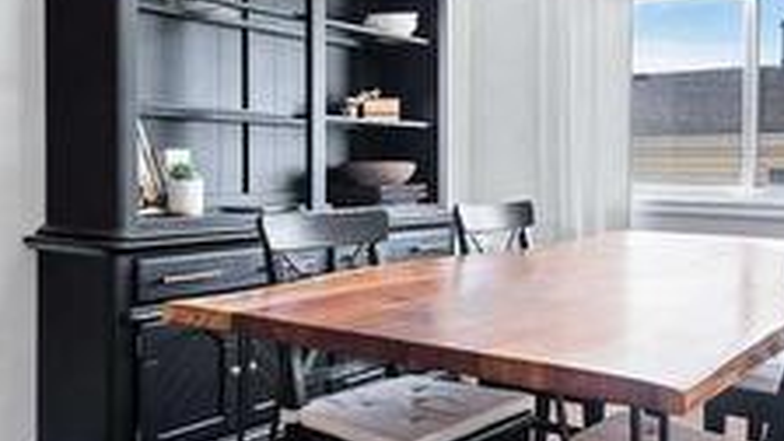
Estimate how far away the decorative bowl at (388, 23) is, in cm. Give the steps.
Opposite edges: (362, 24), (420, 24)
Actual size ≈ 24.1 cm
Apparent size = 420 − 362 = 58 px
Focal length ≈ 850 px
Distance = focal length × actual size ÷ apparent size = 850 × 24.1 ÷ 58 = 353.2 cm
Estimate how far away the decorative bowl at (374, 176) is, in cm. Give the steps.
Opposite edges: (340, 168), (417, 168)
Actual size ≈ 31.8 cm
Apparent size = 417 − 340 = 77 px
Distance = focal length × actual size ÷ apparent size = 850 × 31.8 ÷ 77 = 351.0 cm
